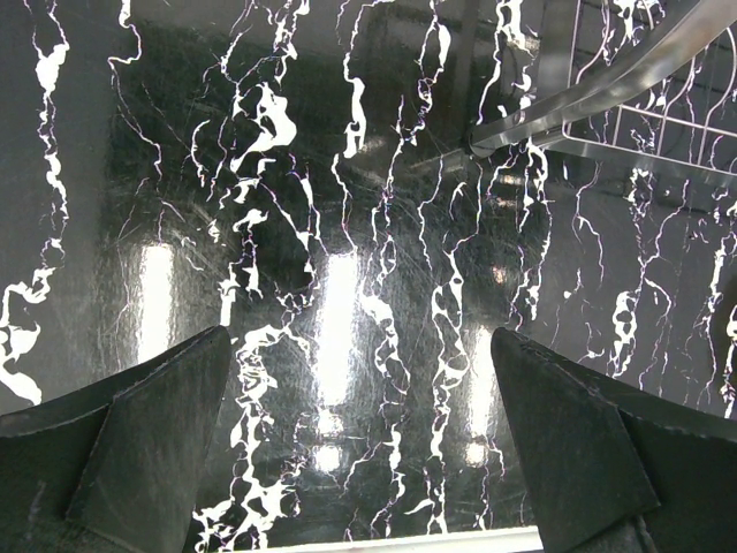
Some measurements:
Question: Report the depth difference of the spot at 650,174 with respect to the spot at 198,279. A rough figure will do.
Answer: 0.08 m

Question: What distance separates the spot at 650,174 from the spot at 187,333? A rough figure will do.
Answer: 0.38 m

Question: Any idea how far the spot at 556,250 is from the spot at 75,148? A rough figure will do.
Answer: 0.33 m

Question: Depth of the spot at 466,29 from the viewer? A rough figure will do.
Answer: 0.31 m

Question: As seen in the photo, which lies farther from the camera: the spot at 556,250 or the spot at 75,148?
Answer: the spot at 556,250

Question: please estimate depth for the spot at 38,295
A rough figure will do.
Answer: 0.26 m

